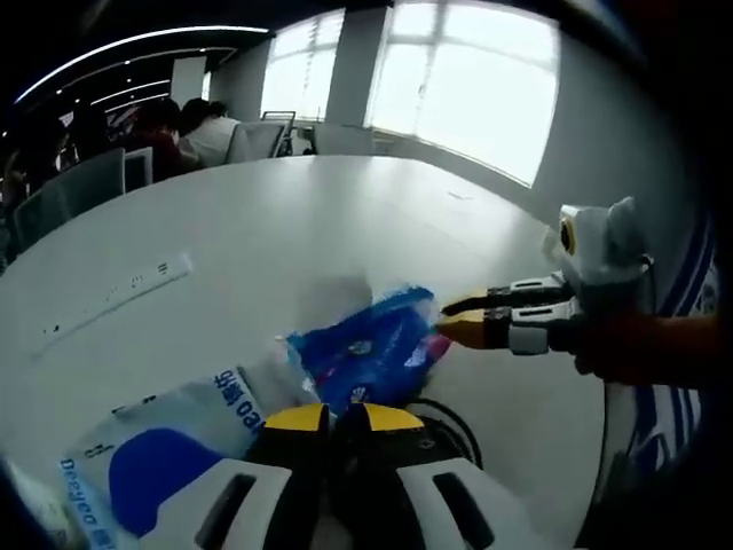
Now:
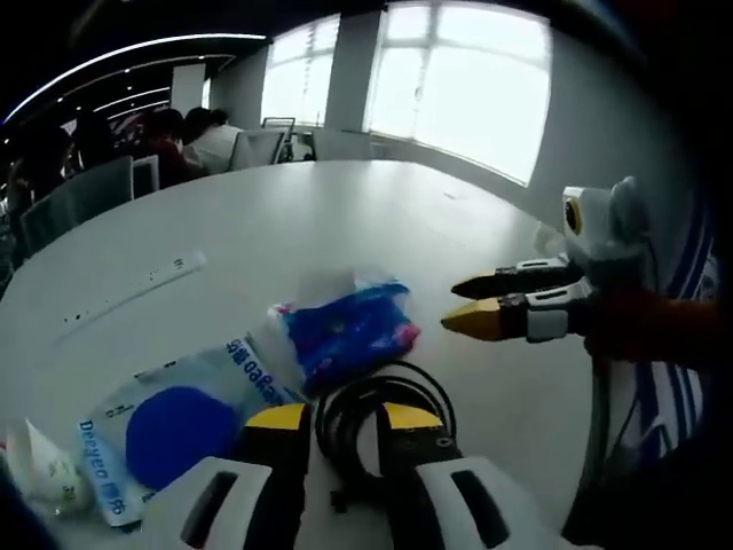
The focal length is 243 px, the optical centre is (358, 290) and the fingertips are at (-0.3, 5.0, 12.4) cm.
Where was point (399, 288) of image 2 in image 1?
[423, 292]
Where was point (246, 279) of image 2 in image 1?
[238, 290]
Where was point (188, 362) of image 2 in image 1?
[171, 398]
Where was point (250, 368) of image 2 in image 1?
[244, 410]
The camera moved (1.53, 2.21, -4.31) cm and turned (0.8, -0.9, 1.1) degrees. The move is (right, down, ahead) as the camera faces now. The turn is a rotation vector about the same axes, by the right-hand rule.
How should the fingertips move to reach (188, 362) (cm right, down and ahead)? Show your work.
Same point in image 1: (171, 398)
Lens distortion: too large to triangulate
Estimated depth ≈ 18.1 cm
Right of the camera ≈ -16.1 cm
Down from the camera ≈ 6.8 cm
Offset = (right, down, depth) - fingertips = (-16.1, 6.8, 18.1) - (-0.3, 5.0, 12.4) = (-15.8, 1.8, 5.7) cm
Between the fingers? no
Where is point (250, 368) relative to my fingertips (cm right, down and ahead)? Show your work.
Same point in image 1: (244, 410)
Lens distortion: too large to triangulate
Estimated depth ≈ 19.2 cm
Right of the camera ≈ -9.6 cm
Down from the camera ≈ 6.9 cm
Offset = (right, down, depth) - fingertips = (-9.6, 6.9, 19.2) - (-0.3, 5.0, 12.4) = (-9.3, 1.9, 6.8) cm
Between the fingers? no
